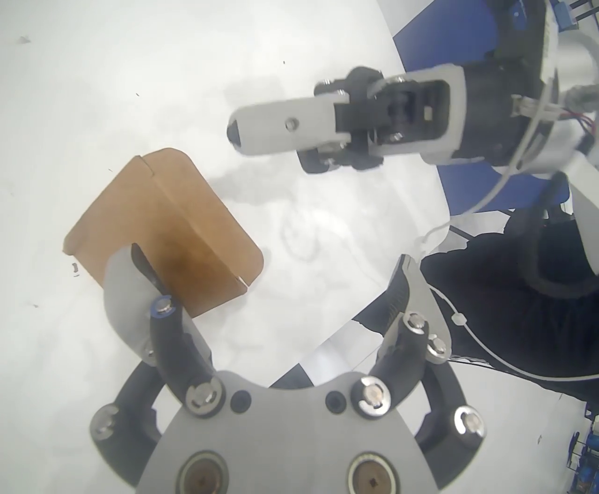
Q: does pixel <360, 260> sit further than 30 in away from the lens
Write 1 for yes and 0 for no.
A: 0
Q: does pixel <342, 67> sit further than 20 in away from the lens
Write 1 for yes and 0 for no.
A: 0
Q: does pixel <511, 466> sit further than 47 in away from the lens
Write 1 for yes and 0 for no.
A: 1
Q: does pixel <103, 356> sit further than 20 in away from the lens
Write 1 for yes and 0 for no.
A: 0
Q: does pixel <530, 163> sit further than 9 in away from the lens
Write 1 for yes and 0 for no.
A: 0
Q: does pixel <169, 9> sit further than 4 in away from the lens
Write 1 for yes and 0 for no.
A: 1
